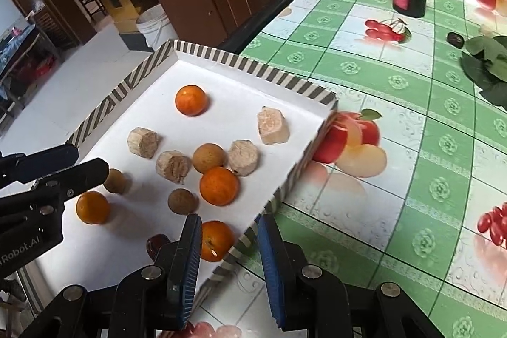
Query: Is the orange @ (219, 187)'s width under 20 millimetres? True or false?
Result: false
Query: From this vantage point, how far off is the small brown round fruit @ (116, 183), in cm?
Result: 24.3 centimetres or so.
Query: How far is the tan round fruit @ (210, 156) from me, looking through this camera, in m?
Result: It's about 0.220 metres away.
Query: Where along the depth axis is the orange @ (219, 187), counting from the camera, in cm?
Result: Estimated at 20.3 centimetres.
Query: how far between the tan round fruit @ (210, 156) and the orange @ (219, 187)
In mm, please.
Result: 31 millimetres
